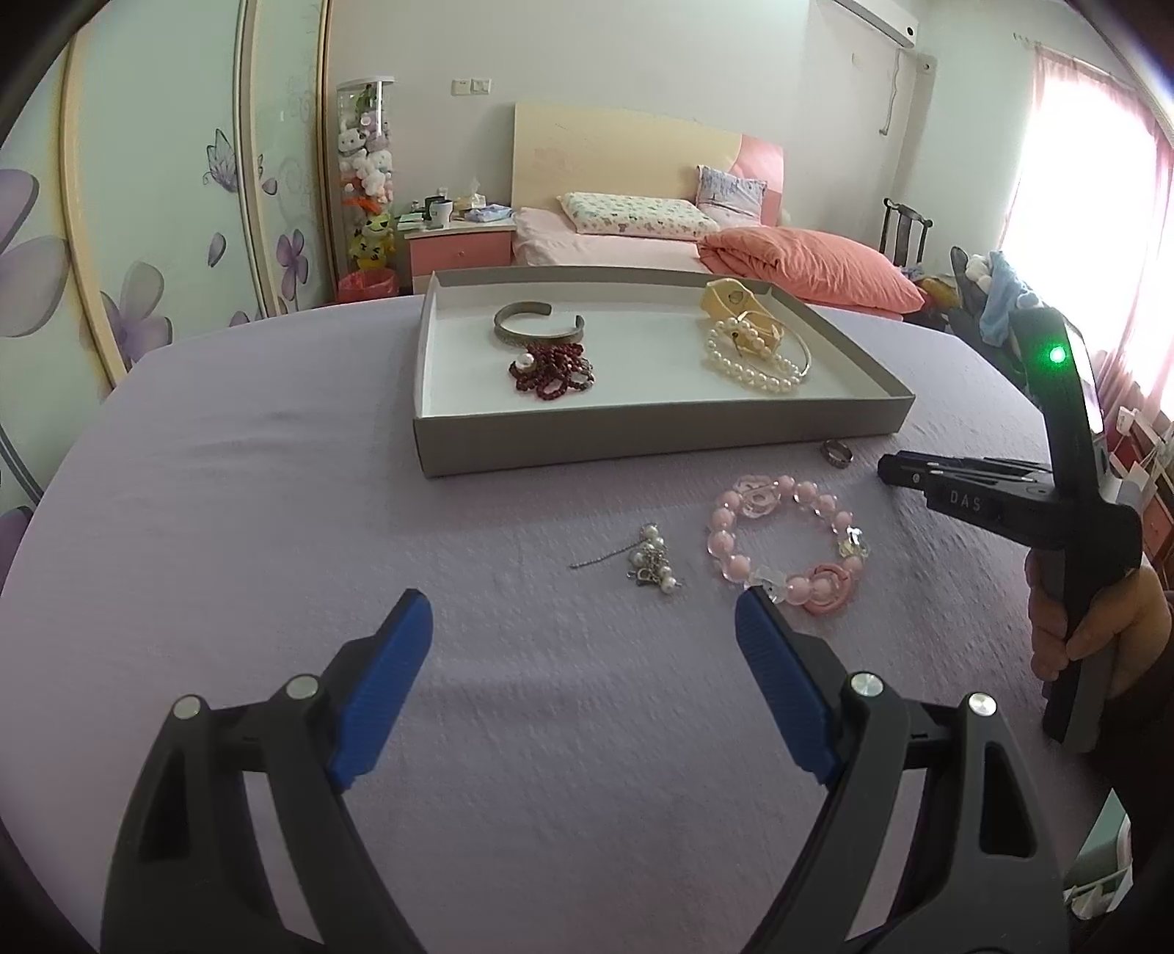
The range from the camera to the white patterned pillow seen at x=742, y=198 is 1.909 metres.
